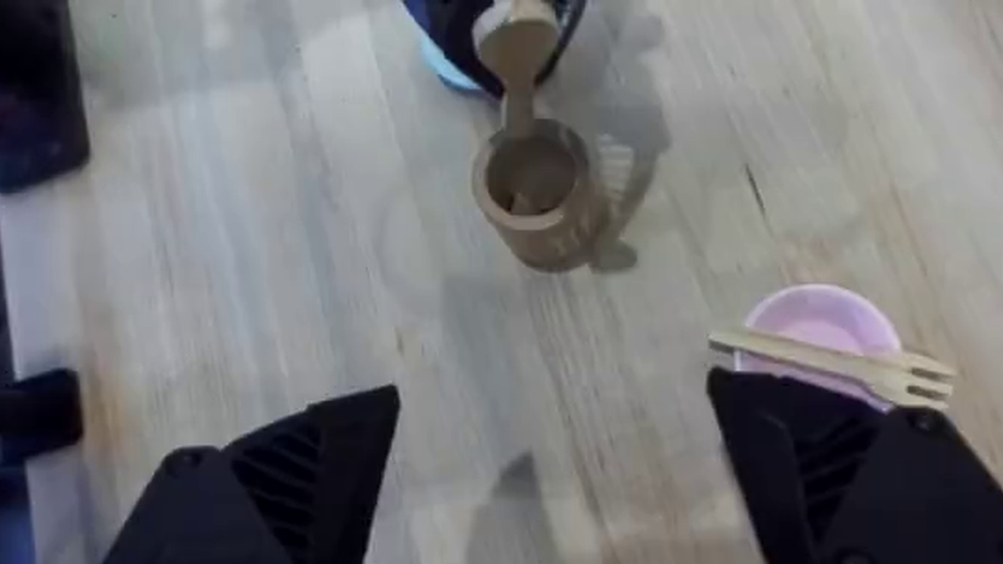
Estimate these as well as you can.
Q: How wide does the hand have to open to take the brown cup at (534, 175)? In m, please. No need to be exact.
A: My estimate is 0.05 meters.
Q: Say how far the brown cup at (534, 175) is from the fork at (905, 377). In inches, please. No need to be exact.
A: 8 inches or so.
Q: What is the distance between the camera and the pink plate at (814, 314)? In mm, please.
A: Around 340 millimeters.
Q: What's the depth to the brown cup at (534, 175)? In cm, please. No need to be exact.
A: 35 centimeters or so.
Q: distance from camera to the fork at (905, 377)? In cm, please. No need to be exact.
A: The fork at (905, 377) sits about 32 centimeters away.
